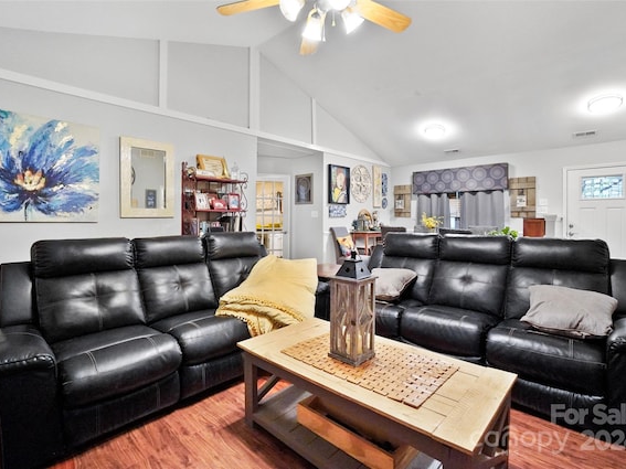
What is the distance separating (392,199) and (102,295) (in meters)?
6.47

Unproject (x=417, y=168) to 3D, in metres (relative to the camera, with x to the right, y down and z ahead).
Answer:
(2.25, -1.43, 7.24)

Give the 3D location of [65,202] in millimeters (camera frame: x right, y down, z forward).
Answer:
(-2391, -310, 3236)

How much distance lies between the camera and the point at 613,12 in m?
3.22

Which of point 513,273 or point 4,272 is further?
point 513,273

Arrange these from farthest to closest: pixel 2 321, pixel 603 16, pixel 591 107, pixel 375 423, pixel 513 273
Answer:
pixel 591 107 > pixel 603 16 > pixel 513 273 > pixel 2 321 > pixel 375 423

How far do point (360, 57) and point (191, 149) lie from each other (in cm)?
258

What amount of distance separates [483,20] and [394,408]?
13.5ft

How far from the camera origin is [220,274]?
2787 millimetres

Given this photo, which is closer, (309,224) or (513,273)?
(513,273)

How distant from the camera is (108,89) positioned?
3.52 m

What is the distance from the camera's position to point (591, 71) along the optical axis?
3938mm

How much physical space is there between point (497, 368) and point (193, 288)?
2140 mm

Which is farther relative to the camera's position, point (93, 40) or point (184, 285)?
point (93, 40)

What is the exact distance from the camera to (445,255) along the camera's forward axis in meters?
2.89

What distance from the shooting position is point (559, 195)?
567cm

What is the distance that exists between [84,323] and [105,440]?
0.70 m

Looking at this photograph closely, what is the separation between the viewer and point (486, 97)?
4.77 metres

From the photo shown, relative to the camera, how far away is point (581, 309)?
1.92m

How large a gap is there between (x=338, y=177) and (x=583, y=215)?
4.05 meters

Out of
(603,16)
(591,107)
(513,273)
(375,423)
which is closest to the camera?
(375,423)

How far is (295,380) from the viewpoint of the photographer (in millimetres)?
1499

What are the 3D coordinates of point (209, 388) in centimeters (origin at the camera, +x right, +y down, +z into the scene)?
(-68, 102, 221)
